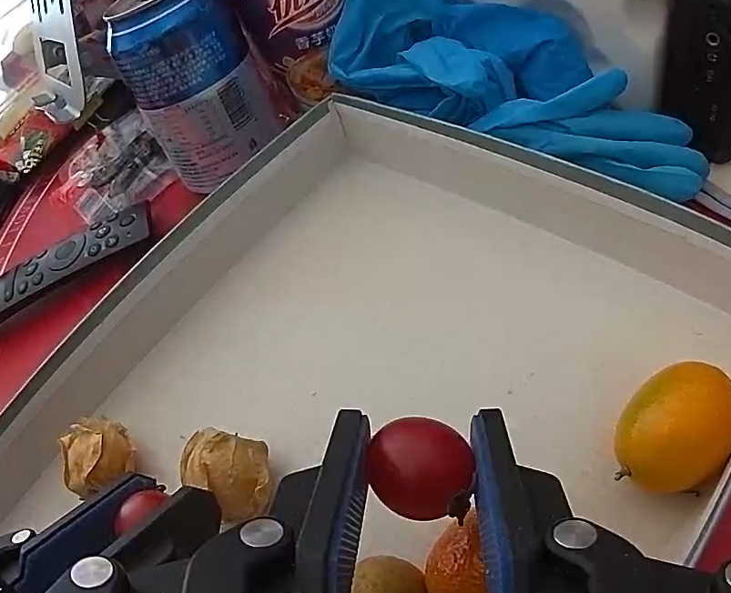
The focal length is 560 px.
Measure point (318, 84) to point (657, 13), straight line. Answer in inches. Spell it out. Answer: seven inches
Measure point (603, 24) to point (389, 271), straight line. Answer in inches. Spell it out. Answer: five inches
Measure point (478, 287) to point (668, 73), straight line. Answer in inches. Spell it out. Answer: five inches
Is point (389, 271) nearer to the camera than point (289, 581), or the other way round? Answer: point (289, 581)
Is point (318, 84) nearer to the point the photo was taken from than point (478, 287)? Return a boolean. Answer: false
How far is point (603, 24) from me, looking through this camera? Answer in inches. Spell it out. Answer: eight inches
